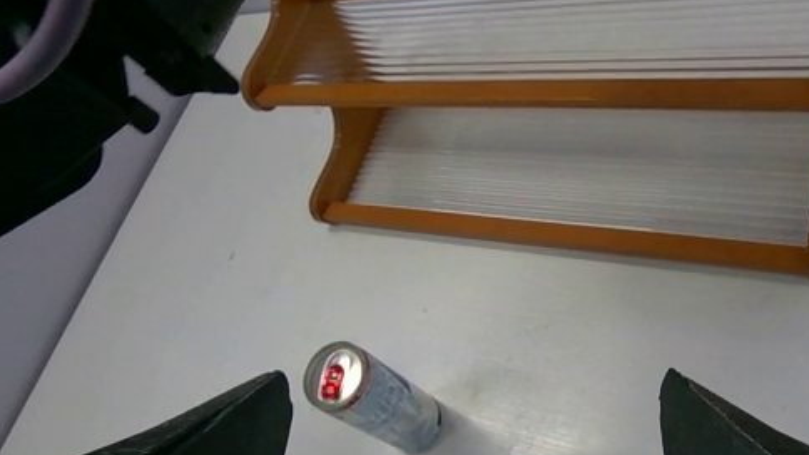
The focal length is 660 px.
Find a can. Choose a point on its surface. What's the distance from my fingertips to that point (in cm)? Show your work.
Where the fingertips would meet: at (471, 392), depth: about 14.9 cm
Can: at (350, 383), depth: about 45.8 cm
Forward = object depth - fingertip depth = 45.8 - 14.9 = 30.9 cm
Right of the fingertips: about -9.5 cm
Down from the fingertips: about 3.3 cm
Distance = sqrt(forward^2 + right^2 + down^2) = sqrt(30.9^2 + (-9.5)^2 + 3.3^2) = 32.5 cm
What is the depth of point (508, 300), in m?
0.595
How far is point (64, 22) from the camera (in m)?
0.191
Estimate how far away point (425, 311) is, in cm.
62.4
